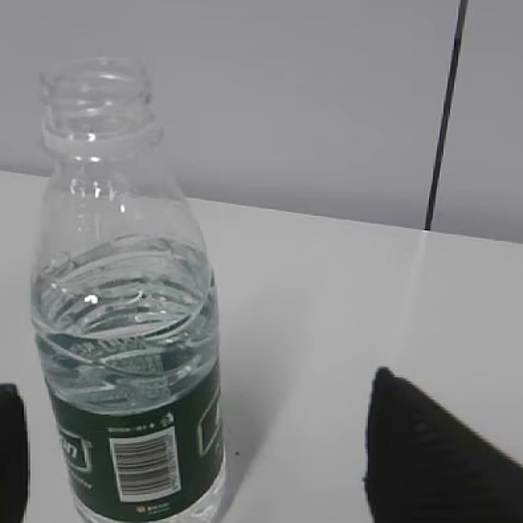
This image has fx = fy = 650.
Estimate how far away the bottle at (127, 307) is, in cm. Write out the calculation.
True size ≈ 6.0 cm
Edges: (31, 317), (216, 298)
Apparent size = √((216 − 31)² + (317 − 298)²) = 186 px
Distance from the camera = focal length × true size / apparent size = 650 × 6.0 / 186 = 21.0 cm
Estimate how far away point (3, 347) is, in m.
0.365
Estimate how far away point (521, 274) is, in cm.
40.4
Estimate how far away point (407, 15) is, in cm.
40.9
